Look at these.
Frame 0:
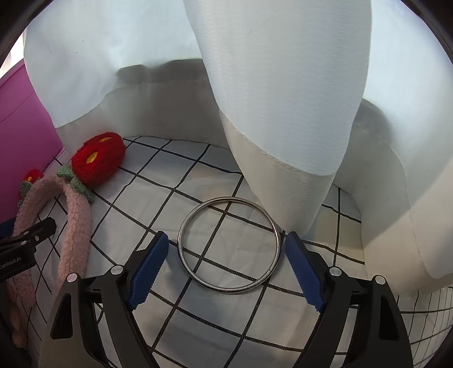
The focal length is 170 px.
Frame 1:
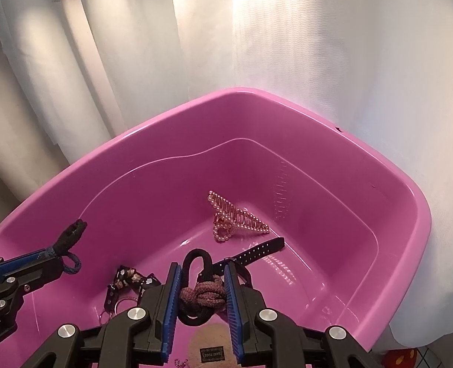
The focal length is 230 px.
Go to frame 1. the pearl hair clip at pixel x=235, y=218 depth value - 12.3 inches
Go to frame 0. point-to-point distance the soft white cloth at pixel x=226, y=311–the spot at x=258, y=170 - 3.5 inches
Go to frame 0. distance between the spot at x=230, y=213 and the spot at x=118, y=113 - 6.5 inches
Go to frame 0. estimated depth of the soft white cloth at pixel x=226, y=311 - 3.6 inches
